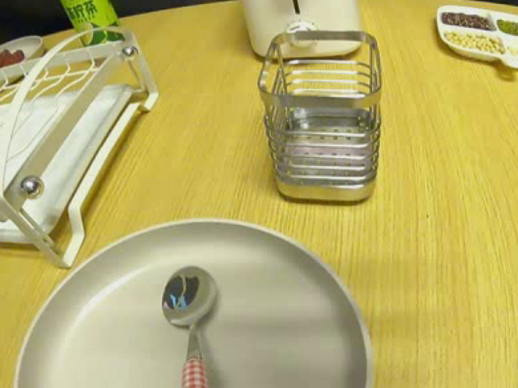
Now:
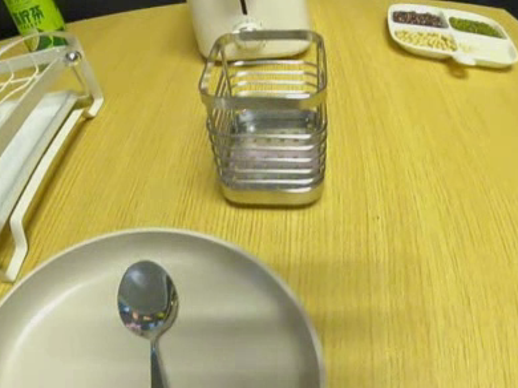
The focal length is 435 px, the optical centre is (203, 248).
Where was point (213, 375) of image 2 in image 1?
[264, 370]
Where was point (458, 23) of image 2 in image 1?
[506, 25]
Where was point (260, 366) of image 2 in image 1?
[311, 360]
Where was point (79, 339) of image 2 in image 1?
[127, 333]
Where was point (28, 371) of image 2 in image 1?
[79, 361]
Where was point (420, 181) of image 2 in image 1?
[469, 181]
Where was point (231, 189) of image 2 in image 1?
[285, 183]
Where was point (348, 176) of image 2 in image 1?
[399, 174]
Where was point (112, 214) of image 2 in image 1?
[168, 205]
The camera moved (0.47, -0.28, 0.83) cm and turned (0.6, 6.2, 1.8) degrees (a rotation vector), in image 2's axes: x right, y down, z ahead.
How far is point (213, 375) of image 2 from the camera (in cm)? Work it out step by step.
Same point in image 1: (264, 370)
Lens distortion: too large to triangulate
Depth by eye ≈ 22.4 cm
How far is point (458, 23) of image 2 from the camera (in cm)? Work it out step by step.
Same point in image 1: (506, 25)
Lens distortion: too large to triangulate
Depth by eye ≈ 39.7 cm
